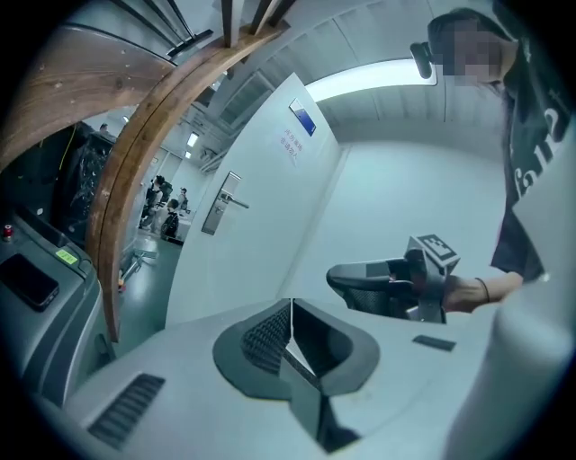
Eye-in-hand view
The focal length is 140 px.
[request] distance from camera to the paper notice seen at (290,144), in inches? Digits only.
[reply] 33.2
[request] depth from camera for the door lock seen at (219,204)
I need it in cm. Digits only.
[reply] 65.8
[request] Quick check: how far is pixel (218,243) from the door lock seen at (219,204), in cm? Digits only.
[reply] 22.5
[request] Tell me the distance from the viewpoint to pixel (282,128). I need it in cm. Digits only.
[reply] 76.1
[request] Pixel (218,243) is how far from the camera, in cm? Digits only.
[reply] 71.9
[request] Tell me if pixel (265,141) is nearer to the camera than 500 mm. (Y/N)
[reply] N
